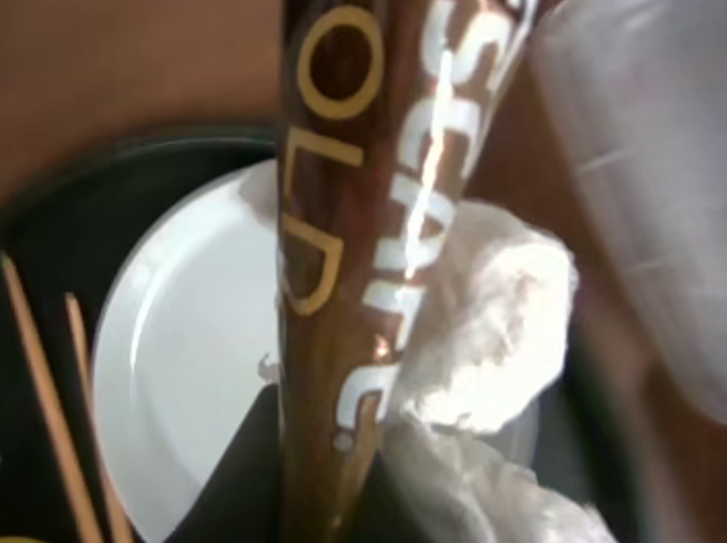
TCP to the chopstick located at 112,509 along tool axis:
14.2 centimeters
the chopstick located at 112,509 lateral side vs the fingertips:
left
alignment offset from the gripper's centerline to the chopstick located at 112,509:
left: 8.8 centimeters, down: 19.6 centimeters
